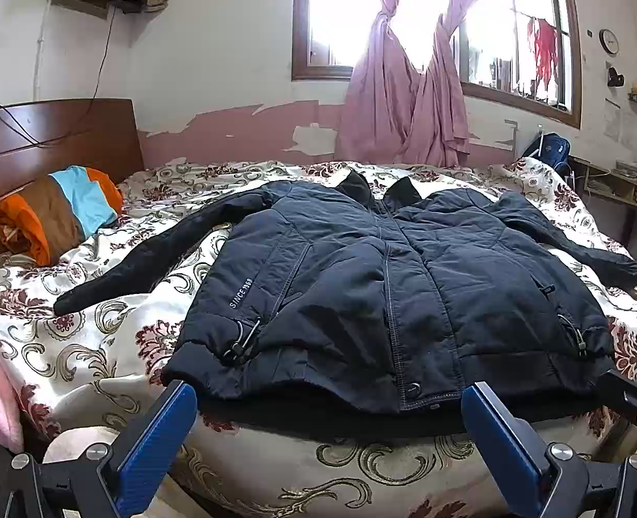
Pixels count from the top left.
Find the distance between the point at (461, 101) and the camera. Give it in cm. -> 139.9cm
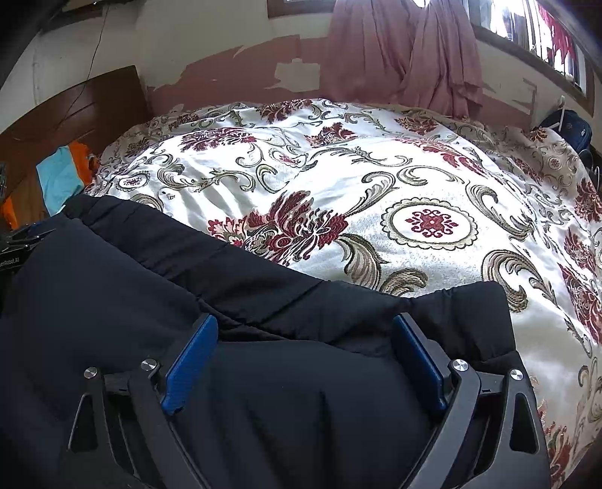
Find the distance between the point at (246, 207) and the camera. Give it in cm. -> 32.2cm
